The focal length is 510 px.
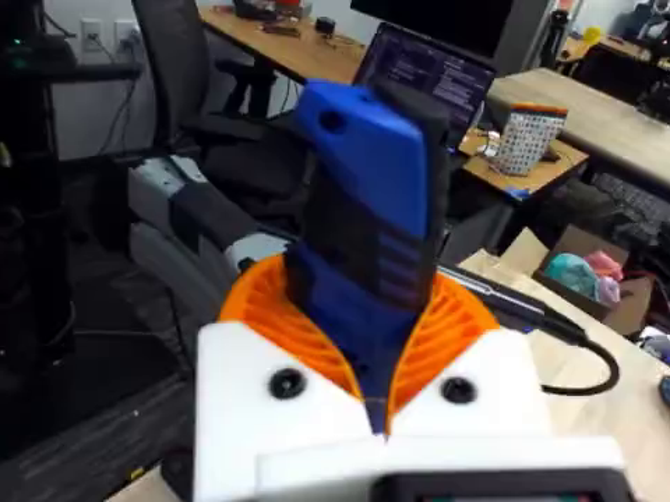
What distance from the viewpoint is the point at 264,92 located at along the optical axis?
2.341 m

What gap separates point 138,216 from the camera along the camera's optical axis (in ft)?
1.712

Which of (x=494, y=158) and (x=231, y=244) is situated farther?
(x=494, y=158)

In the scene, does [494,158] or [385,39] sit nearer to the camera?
[385,39]

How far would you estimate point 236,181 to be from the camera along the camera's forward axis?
5.330 ft

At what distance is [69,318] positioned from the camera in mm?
1481

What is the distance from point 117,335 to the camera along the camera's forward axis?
1.674m

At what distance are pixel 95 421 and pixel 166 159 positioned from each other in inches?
46.26

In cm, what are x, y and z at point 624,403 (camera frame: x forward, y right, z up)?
(66.4, 39.0, -20.7)

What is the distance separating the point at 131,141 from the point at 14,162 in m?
1.166

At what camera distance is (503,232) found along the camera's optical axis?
1938 millimetres

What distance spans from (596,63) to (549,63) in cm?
89.5

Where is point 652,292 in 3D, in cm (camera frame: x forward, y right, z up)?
(100.8, 65.4, -8.5)

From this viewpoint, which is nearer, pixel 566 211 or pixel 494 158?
pixel 494 158

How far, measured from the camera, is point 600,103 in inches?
97.47

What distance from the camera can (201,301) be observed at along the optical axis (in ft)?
1.588

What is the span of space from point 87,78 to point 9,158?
0.320 m

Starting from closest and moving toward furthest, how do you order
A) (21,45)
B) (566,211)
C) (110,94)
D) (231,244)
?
(231,244)
(21,45)
(110,94)
(566,211)

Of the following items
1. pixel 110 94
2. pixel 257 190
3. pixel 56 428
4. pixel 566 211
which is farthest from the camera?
pixel 566 211

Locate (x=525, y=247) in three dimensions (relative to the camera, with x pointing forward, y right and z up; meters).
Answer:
(1.118, 0.428, 0.008)

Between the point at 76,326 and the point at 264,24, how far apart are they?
1359 millimetres

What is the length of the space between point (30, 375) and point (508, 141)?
58.57 inches

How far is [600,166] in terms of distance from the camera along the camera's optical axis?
191.6cm
